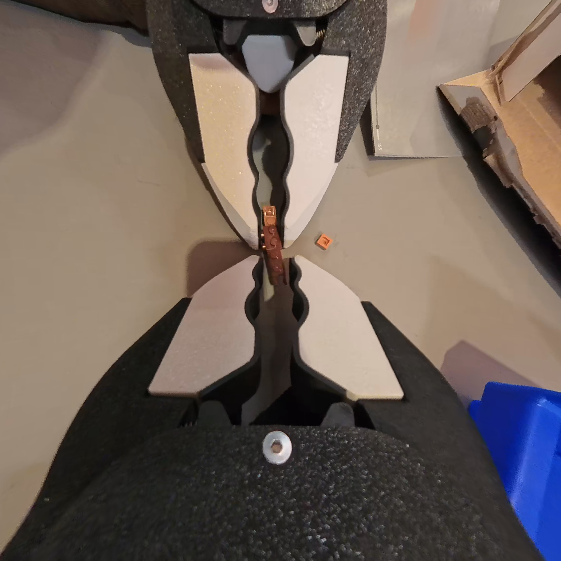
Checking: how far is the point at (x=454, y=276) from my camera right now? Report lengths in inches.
7.0 inches or so.

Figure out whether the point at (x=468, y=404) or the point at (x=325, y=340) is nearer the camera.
The point at (x=325, y=340) is closest.

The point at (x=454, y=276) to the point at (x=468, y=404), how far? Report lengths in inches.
3.3 inches or so.

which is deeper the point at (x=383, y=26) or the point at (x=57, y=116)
The point at (x=57, y=116) is the farther one.

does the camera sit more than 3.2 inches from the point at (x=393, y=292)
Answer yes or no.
Yes.

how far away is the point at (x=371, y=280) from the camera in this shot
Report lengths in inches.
Somewhere near 6.7 inches.

